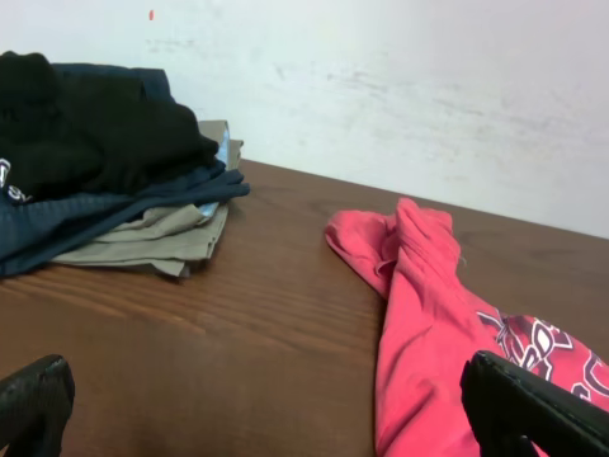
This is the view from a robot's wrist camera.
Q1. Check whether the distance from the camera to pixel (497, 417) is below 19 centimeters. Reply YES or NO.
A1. YES

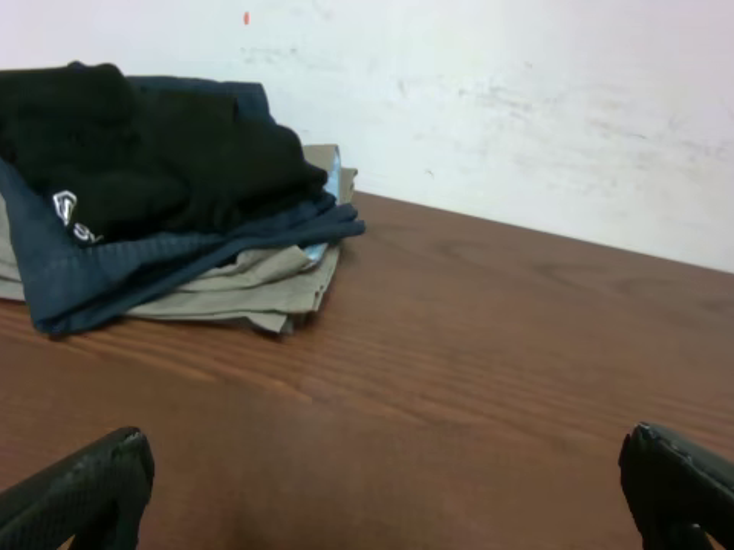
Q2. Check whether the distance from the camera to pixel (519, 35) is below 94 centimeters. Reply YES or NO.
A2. YES

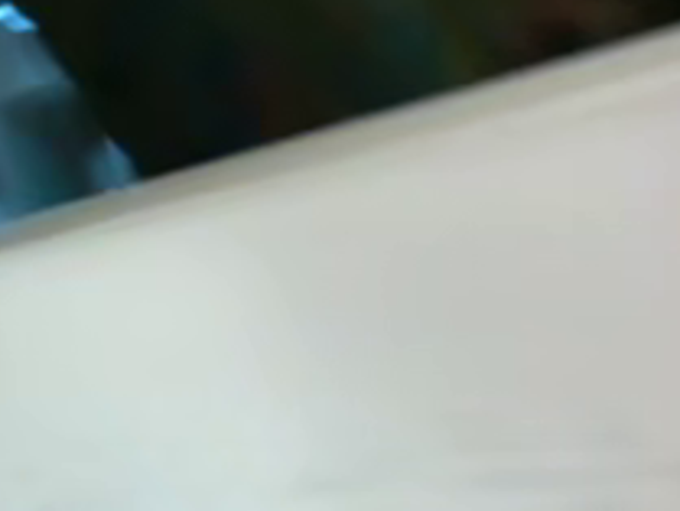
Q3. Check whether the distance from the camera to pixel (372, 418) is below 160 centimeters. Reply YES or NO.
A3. YES

